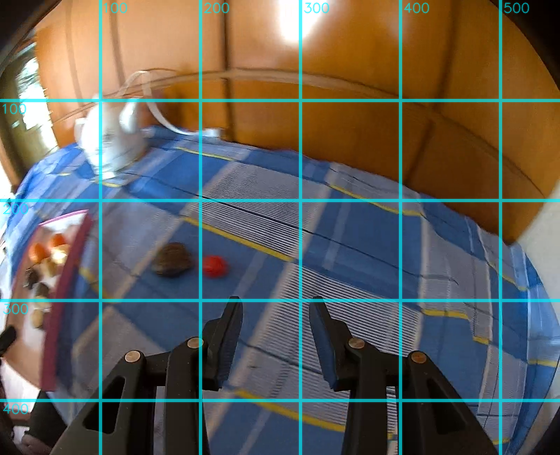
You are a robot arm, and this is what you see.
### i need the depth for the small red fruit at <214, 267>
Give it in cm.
~22.6 centimetres

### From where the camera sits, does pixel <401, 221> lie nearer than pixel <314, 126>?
Yes

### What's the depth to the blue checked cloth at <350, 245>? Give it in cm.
~26.8 centimetres

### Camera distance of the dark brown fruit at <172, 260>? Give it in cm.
~22.4 centimetres

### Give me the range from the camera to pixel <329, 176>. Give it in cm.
~35.1 centimetres

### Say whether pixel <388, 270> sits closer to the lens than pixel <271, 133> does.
Yes

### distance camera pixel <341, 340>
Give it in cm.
~7.9 centimetres

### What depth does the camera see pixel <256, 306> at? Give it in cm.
~22.0 centimetres

